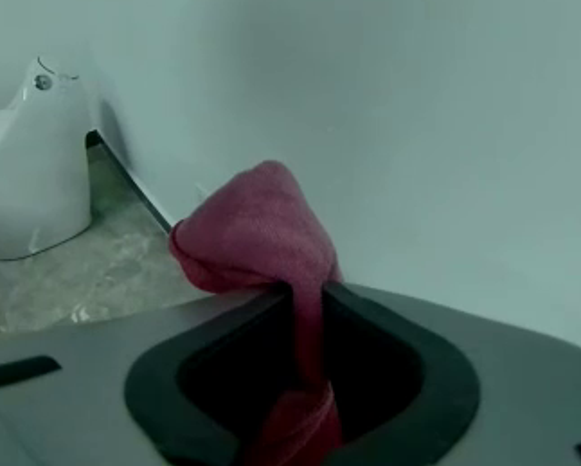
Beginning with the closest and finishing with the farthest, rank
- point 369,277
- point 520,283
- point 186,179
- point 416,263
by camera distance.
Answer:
1. point 520,283
2. point 416,263
3. point 369,277
4. point 186,179

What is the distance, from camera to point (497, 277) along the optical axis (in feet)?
0.774

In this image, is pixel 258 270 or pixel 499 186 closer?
pixel 258 270

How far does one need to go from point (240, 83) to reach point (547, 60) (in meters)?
0.344

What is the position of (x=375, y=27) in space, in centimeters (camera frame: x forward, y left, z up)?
(17.9, -7.2, 17.0)

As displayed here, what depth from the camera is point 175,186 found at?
0.709 meters

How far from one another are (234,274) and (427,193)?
202 mm

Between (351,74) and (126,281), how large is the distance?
2.998ft

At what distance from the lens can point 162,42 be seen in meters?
0.416

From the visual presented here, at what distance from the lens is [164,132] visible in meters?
0.597

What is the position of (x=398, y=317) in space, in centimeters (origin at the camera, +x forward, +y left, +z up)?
(7.8, -3.0, -2.6)

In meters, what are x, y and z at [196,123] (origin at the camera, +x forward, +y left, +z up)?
(0.464, 0.178, 0.195)

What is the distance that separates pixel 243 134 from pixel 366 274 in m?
0.263

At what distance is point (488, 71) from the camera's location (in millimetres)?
145

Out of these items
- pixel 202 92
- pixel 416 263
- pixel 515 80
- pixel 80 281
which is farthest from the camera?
pixel 80 281

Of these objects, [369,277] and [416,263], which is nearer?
[416,263]

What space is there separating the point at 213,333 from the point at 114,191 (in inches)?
51.34

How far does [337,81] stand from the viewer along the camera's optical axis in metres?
0.235

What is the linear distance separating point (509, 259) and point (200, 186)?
559 mm

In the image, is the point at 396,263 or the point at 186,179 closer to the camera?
the point at 396,263

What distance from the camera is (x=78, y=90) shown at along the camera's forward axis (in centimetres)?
66.4

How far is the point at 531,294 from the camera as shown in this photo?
21.9 centimetres

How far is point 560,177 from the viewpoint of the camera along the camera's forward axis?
0.496 feet
